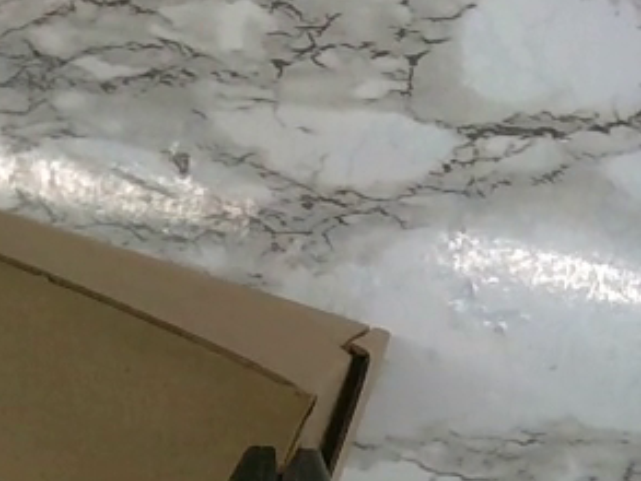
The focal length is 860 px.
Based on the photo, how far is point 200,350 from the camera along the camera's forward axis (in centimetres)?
16.9

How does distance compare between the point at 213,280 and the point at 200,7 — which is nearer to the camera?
the point at 213,280

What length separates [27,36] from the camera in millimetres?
282

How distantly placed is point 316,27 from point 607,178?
102 mm

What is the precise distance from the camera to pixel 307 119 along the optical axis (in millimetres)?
276

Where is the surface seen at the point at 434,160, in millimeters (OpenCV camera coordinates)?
(35, -24, 274)

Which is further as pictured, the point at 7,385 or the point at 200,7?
the point at 200,7

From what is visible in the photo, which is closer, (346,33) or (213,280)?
(213,280)

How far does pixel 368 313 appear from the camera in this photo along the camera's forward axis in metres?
0.271

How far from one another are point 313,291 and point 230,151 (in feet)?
0.168

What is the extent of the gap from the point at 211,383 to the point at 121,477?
0.028 m

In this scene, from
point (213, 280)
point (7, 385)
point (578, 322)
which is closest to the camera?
point (7, 385)

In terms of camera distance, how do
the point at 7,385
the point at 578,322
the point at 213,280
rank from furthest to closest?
1. the point at 578,322
2. the point at 213,280
3. the point at 7,385

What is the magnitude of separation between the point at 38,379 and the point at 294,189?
4.73 inches

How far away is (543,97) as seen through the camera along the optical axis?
274 millimetres

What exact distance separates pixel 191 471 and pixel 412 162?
13.8cm

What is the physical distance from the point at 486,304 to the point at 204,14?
12.7 cm

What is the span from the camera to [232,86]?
0.278 meters

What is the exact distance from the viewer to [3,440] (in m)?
0.178

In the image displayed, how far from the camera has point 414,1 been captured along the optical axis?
27.8 cm

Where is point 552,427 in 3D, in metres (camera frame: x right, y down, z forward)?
(0.073, 0.059, 0.266)

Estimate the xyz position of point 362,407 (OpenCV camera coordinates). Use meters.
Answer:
(0.013, 0.052, 0.263)

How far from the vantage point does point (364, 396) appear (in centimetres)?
26.1
